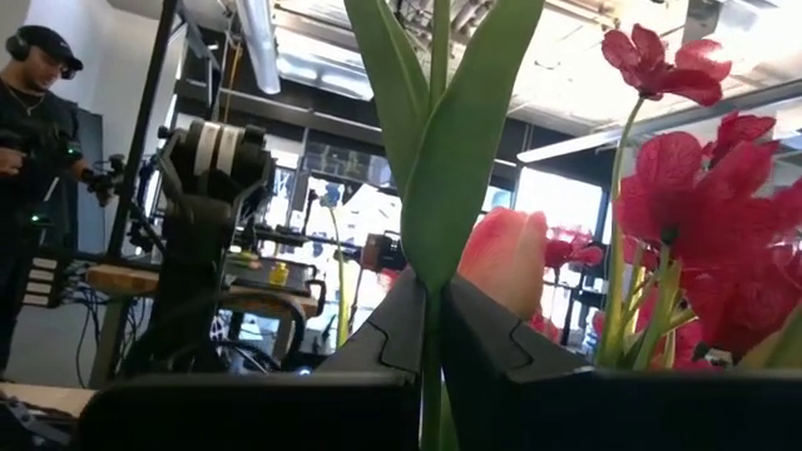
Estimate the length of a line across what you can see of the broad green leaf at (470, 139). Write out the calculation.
Real size ≈ 1.8 cm
Edge pixels: (427, 125), (496, 148)
Size in the image = √((496 - 427)² + (148 - 125)²) = 73 px
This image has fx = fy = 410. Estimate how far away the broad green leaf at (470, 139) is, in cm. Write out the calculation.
Distance = focal length × real size / size in the image = 410 × 1.8 / 73 = 10.1 cm
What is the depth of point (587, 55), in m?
3.489
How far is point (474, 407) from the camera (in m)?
0.071
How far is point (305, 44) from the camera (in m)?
3.728
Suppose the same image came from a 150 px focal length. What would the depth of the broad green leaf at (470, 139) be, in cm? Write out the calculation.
Distance = focal length × real size / size in the image = 150 × 1.8 / 73 = 3.7 cm
